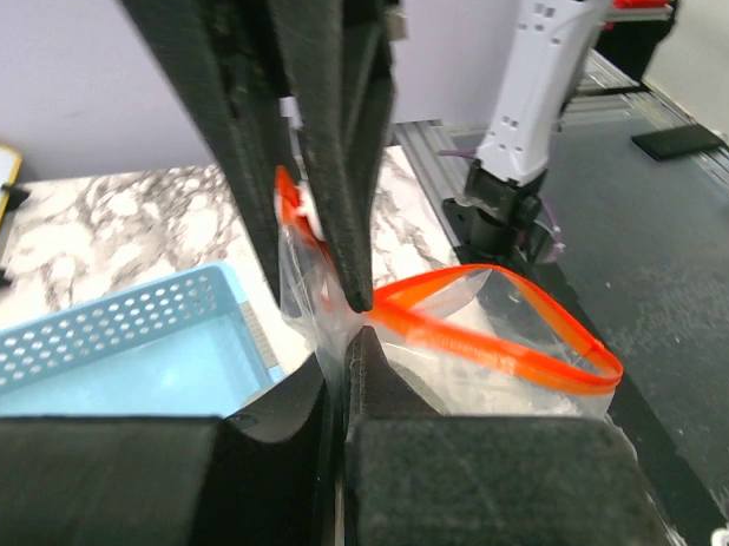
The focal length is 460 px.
- The point at column 57, row 388 and the point at column 343, row 401: which one is nearer to the camera?
- the point at column 343, row 401
- Camera-to-point at column 703, row 106 range, in centimetres?
- about 211.1 cm
- Taking depth into account, what's the distance between the point at column 274, row 155 and the point at column 343, row 401, in centimetres?
- about 6.2 cm
- Say the depth of the point at column 276, row 341. Use centimetres.
- about 52.4 cm
